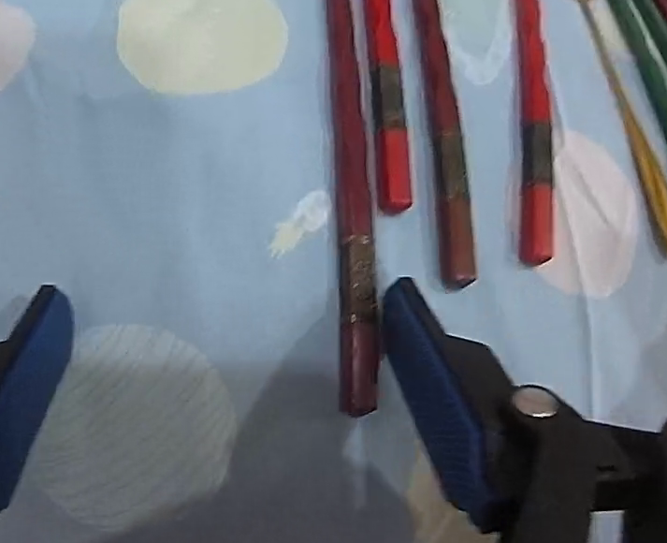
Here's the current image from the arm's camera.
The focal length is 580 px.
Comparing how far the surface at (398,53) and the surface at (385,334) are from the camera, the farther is the surface at (398,53).
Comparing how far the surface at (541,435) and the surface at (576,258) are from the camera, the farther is the surface at (576,258).
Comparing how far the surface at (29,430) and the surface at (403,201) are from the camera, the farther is the surface at (403,201).
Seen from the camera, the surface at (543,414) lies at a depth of 8.3 centimeters.
